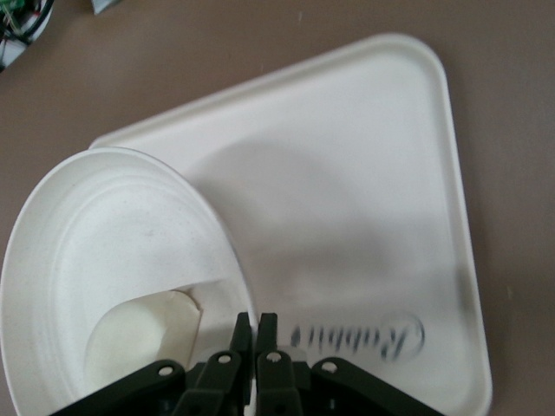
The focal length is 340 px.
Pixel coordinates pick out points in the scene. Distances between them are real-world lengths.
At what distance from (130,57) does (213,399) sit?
29.3 centimetres

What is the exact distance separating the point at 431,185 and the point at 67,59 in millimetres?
354

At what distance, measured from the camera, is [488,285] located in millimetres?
175

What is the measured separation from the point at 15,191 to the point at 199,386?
40.5 cm

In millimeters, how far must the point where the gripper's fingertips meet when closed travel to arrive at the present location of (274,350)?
43

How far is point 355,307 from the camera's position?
20.5 centimetres

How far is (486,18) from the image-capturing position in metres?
0.172

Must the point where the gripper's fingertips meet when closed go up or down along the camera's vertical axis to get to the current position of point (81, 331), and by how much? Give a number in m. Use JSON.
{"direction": "down", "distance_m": 0.024}

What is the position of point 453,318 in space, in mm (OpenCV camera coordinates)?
(94, 59, 180)

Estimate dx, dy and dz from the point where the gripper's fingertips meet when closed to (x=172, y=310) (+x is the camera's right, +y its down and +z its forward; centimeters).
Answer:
(-5.0, -0.3, 2.4)

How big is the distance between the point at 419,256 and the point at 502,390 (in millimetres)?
80

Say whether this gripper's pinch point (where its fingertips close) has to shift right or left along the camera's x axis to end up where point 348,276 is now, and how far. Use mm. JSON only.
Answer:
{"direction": "right", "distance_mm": 53}

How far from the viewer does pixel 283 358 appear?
11.7 cm

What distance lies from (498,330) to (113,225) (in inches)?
9.10

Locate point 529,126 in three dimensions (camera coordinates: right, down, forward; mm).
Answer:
(124, -41, 165)

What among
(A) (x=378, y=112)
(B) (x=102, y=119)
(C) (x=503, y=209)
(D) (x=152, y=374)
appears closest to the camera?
(D) (x=152, y=374)

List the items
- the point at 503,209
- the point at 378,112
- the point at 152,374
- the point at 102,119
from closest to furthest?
the point at 152,374 → the point at 503,209 → the point at 378,112 → the point at 102,119

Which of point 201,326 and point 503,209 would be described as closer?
point 503,209

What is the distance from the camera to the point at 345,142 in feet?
0.668

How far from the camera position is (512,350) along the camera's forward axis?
0.172 metres

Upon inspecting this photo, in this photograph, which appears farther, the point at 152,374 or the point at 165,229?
the point at 165,229

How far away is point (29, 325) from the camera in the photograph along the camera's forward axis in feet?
0.737

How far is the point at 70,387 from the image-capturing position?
0.222 meters

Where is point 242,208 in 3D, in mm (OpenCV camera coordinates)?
(-27, -1, 239)

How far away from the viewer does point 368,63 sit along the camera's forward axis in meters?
0.196

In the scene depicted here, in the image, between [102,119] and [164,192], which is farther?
[102,119]

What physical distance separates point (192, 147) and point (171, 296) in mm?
116
